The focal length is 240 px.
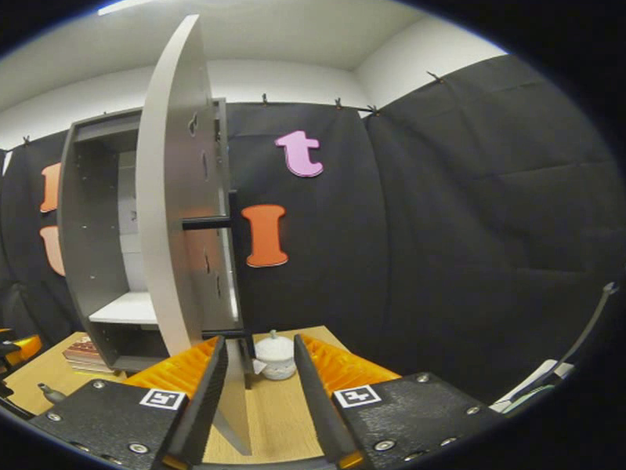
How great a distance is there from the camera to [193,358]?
3.82 inches

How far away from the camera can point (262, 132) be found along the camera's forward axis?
945 mm

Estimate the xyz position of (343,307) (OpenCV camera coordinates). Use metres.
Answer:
(0.154, 0.372, 1.045)

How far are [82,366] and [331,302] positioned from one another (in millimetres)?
1033

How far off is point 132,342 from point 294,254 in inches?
29.45

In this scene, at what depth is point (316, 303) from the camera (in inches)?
39.96

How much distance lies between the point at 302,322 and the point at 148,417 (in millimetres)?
1038

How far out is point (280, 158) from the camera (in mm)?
963

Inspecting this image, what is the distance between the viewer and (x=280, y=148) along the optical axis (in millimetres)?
963

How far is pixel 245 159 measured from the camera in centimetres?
93.0

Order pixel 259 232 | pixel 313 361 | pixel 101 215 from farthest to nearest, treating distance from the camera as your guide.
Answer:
pixel 259 232, pixel 101 215, pixel 313 361

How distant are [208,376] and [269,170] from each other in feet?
3.152

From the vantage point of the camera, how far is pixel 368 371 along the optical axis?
9.3cm

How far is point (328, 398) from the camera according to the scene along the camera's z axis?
6.9 centimetres

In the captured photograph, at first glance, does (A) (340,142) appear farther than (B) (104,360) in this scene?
Yes

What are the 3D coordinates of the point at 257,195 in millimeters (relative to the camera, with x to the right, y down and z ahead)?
(-221, -184, 944)

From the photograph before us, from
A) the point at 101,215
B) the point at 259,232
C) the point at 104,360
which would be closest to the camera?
the point at 104,360

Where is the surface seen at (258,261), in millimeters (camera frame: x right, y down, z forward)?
(-218, 122, 942)

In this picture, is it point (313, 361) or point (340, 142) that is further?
point (340, 142)

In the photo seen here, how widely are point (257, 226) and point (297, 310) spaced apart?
446 mm

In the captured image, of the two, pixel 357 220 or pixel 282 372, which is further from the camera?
pixel 357 220

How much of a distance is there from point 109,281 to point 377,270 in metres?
1.077

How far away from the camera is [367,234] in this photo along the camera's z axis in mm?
1053
